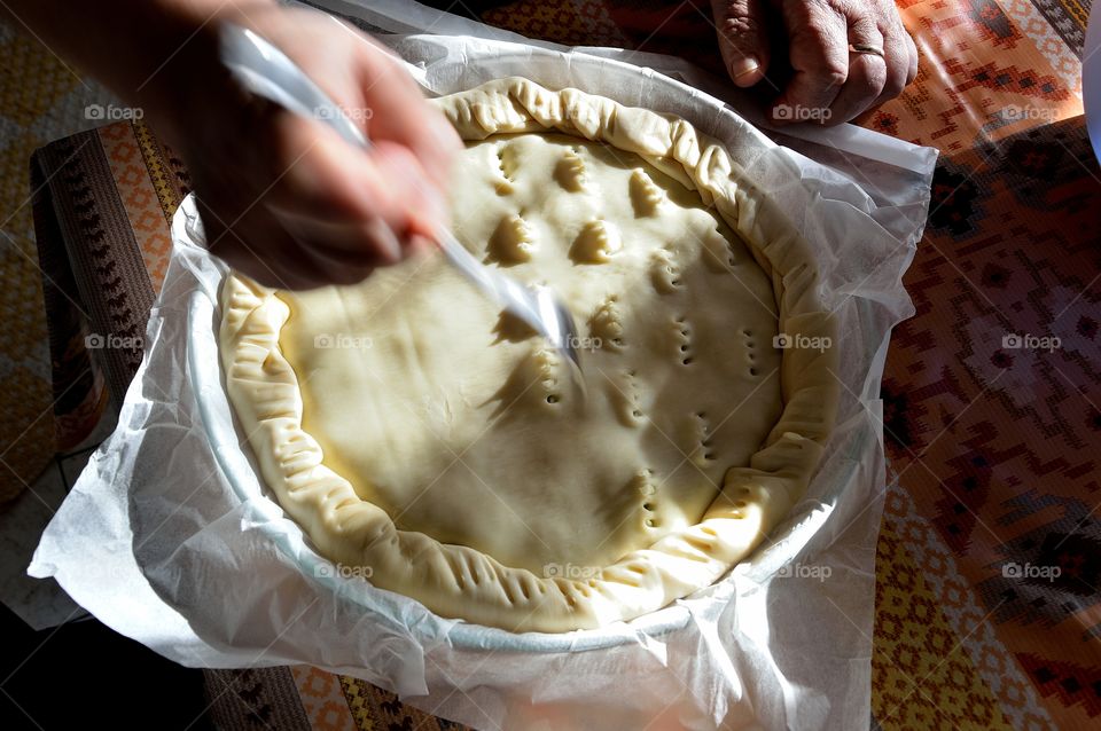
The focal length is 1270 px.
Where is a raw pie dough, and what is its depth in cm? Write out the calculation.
Pixel: (500, 403)
Opposite edges: (275, 495), (812, 266)
Size in pixels = √((812 - 275)² + (495 - 266)²) = 584 px
Physical size ≈ 26.5 cm
Depth = focal length · physical size / size in pixels = 1270 · 26.5 / 584 = 57.6 cm
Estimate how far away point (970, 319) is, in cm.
62.5
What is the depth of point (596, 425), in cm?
56.8
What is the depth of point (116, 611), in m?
0.519
